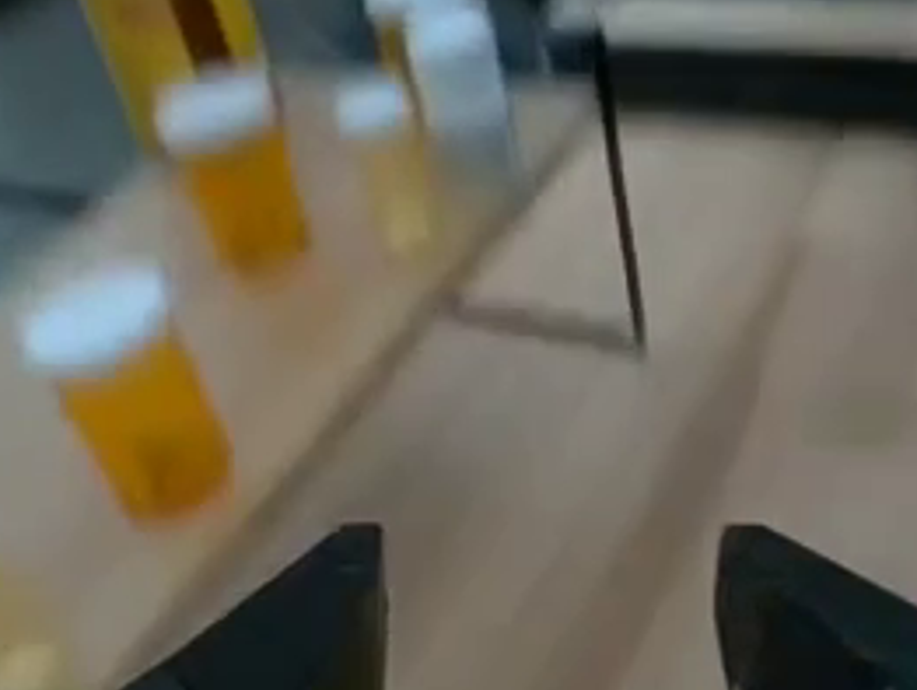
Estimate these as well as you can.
(1) Do you know how wide the small orange bottle at <106, 348> is? Measure in cm. No need to be exact. Format: JSON
Solution: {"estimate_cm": 4}
(2) how long is the thing, the small orange bottle at <106, 348>
Measure in cm. No need to be exact. Format: JSON
Solution: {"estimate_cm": 8}
